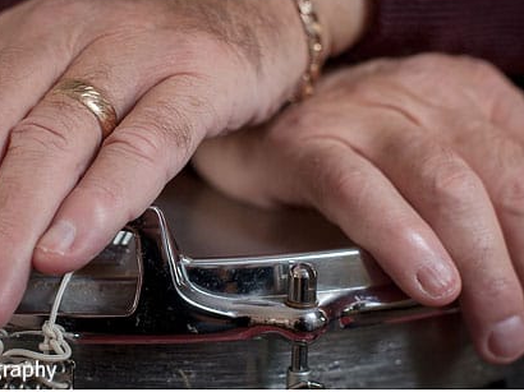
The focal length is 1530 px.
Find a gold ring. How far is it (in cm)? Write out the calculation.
Position in the image: (91, 102)
Opposite edges: (63, 79), (118, 124)
Apparent size = √((118 − 63)² + (124 − 79)²) = 71 px
Physical size ≈ 2.1 cm
Distance = focal length × physical size / apparent size = 1530 × 2.1 / 71 = 45.3 cm
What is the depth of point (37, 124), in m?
0.439
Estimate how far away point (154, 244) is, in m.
0.421
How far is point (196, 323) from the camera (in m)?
0.425
